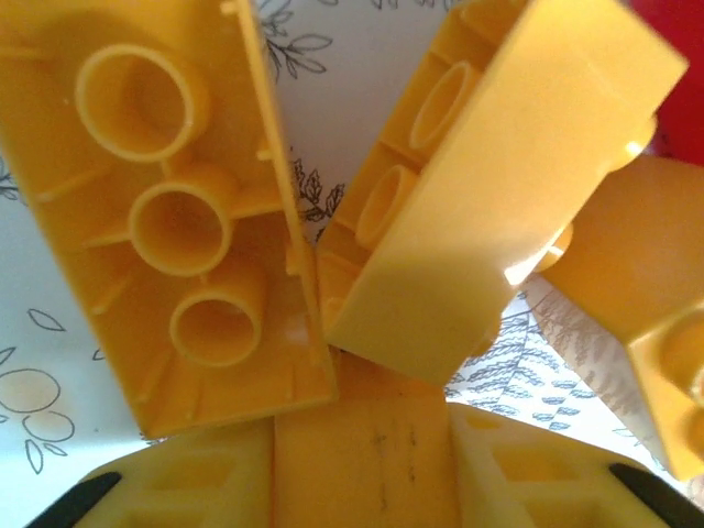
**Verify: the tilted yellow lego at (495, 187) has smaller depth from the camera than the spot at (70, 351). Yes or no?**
Yes.

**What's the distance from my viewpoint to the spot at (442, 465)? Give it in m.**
0.073

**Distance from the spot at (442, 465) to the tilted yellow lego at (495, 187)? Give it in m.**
0.050

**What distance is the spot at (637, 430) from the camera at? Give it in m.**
0.068

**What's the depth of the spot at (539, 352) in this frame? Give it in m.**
0.099

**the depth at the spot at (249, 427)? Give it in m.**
0.077

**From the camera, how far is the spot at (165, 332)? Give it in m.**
0.070

